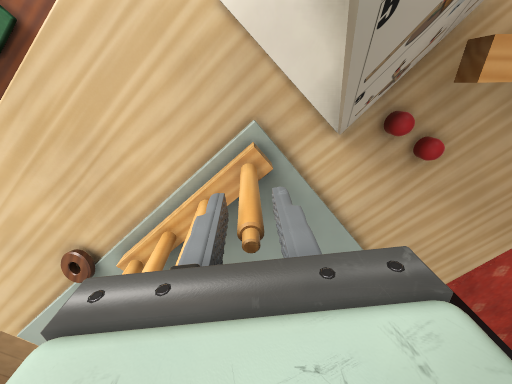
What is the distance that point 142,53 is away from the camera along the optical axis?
202 mm

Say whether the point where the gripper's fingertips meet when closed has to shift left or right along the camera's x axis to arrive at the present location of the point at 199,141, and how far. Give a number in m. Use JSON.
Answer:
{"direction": "left", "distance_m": 0.056}

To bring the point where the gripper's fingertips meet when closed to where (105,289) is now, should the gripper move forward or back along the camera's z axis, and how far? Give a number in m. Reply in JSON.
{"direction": "back", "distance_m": 0.093}

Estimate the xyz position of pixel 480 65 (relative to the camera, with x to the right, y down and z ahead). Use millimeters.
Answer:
(154, -87, 154)

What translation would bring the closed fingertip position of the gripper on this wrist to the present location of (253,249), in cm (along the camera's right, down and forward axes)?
(0.3, 2.3, -4.4)

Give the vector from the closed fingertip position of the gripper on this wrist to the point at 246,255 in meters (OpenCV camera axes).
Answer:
(-0.008, 0.076, 0.132)

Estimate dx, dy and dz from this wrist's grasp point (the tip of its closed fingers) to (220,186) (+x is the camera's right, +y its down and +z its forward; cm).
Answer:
(-3.2, -1.3, 6.6)

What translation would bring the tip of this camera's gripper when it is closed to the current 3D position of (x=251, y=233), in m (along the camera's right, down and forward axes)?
(0.002, 0.015, -0.042)

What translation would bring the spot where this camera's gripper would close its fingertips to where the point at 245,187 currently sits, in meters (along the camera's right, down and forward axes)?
(-0.003, -0.011, 0.006)

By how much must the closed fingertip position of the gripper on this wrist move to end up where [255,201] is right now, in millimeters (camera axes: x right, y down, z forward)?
(4, -1, -13)

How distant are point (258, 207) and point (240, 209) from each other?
1.2 centimetres

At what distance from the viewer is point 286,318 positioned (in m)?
0.056

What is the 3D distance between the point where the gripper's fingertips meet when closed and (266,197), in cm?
9.7

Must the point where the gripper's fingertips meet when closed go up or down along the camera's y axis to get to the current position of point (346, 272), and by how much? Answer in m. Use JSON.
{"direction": "down", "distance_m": 0.017}

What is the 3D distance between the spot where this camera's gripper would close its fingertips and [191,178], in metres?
0.108

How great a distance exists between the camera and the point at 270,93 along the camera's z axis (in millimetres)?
221

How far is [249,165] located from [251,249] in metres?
0.110

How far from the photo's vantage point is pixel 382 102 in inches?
9.01

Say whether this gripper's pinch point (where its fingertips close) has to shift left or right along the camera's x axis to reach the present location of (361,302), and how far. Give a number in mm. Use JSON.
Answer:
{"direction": "right", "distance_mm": 32}
